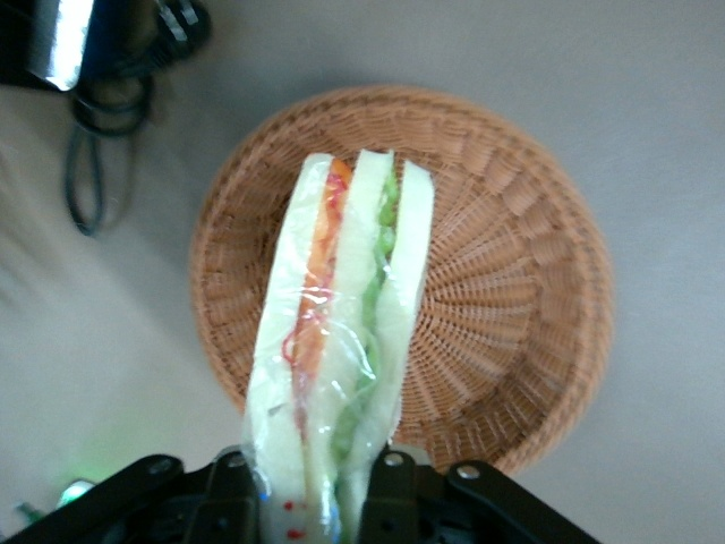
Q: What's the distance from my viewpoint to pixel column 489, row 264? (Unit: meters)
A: 0.308 meters
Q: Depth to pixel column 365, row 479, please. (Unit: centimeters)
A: 10.7 centimeters
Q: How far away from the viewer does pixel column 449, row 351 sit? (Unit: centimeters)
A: 33.5 centimeters
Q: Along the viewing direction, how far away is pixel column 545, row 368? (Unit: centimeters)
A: 30.1 centimeters
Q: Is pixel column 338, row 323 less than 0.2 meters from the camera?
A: Yes
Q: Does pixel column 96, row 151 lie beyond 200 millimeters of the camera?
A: Yes
